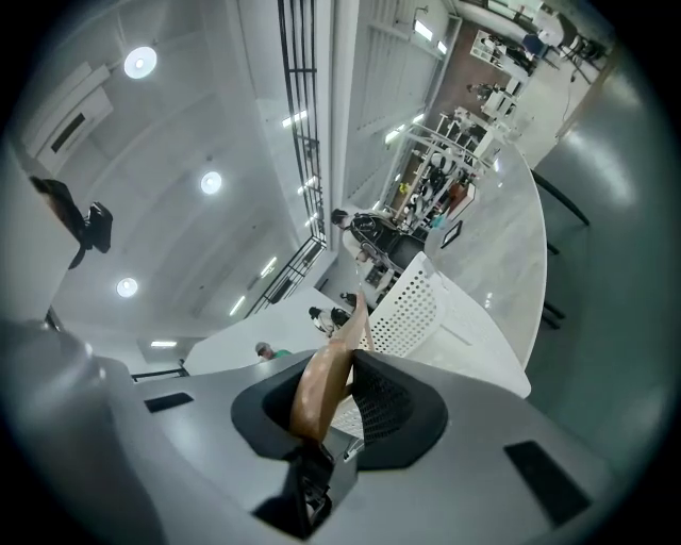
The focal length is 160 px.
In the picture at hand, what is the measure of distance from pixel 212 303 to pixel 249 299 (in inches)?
52.31

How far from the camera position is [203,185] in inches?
103.66

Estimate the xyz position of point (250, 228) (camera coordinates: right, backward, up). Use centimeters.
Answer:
(-293.8, -465.8, 134.1)

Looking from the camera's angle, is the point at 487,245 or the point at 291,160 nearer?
the point at 487,245

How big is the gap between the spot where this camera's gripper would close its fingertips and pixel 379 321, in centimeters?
33.2

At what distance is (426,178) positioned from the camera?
90.50 inches

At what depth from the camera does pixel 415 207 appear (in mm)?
2765

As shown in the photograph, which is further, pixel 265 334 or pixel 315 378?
pixel 265 334

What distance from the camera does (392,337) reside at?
406mm

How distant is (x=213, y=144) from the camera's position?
2.276 meters

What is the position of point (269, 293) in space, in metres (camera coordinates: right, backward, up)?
(-2.563, -5.372, -0.839)

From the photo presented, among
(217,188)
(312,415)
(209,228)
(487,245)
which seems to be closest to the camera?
(312,415)

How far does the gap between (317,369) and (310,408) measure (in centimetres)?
2.0

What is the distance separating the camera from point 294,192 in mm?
4579

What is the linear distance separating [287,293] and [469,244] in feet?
17.920

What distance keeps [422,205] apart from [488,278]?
275.7 cm

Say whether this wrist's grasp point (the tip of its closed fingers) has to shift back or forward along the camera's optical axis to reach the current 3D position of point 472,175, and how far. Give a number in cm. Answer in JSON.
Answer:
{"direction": "forward", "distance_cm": 151.8}

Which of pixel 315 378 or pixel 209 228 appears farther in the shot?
pixel 209 228

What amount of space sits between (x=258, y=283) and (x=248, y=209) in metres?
2.742

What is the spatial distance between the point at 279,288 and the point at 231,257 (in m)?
1.941

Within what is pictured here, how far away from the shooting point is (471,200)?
0.702 m

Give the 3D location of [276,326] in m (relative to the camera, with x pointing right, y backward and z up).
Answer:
(-1.351, -3.055, -1.168)

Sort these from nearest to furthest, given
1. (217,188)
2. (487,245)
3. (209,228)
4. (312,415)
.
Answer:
(312,415) < (487,245) < (217,188) < (209,228)

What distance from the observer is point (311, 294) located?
337.5 centimetres

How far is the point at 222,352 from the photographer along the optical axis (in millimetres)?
2823

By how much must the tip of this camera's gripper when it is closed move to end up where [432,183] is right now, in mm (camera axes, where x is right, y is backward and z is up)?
(1481, -2087, 1451)

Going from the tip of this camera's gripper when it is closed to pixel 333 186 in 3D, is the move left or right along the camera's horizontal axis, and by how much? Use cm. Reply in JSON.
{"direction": "left", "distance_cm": 16.0}
